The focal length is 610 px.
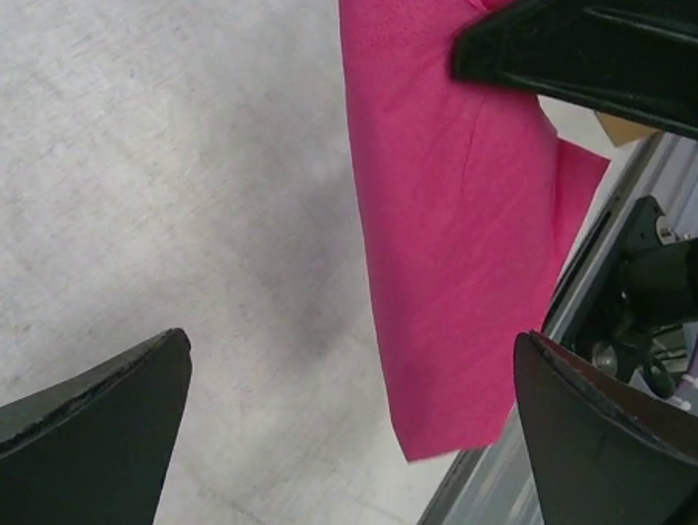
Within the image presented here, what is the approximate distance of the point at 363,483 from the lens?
31.2cm

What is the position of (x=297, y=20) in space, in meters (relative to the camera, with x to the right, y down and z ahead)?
(-0.030, -0.139, 0.354)

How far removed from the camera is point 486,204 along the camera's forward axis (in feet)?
0.618

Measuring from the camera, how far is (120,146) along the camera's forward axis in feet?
0.917

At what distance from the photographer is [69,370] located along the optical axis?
0.813 feet

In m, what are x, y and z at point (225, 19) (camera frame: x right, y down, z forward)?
(-0.065, -0.128, 0.326)

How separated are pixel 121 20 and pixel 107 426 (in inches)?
9.67

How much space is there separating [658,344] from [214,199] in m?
0.377

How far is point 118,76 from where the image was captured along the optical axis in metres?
0.287

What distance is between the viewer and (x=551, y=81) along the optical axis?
0.559 feet

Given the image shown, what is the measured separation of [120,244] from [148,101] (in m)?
0.072

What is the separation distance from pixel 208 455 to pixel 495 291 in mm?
153

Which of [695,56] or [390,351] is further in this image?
[390,351]

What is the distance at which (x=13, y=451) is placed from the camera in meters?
0.079

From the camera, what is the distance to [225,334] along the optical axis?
288 millimetres

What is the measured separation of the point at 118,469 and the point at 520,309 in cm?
14.1

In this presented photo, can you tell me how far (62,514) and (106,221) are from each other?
7.80 inches

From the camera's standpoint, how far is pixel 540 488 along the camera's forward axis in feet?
0.413

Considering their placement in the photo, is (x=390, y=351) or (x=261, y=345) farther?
(x=261, y=345)

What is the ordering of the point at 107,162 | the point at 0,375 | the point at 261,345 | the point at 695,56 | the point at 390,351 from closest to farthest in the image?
the point at 695,56, the point at 390,351, the point at 0,375, the point at 107,162, the point at 261,345

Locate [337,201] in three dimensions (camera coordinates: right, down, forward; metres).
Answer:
(-0.006, -0.034, 0.341)

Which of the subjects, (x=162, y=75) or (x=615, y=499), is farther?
(x=162, y=75)

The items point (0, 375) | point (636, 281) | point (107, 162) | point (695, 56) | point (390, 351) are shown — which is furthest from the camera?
point (636, 281)
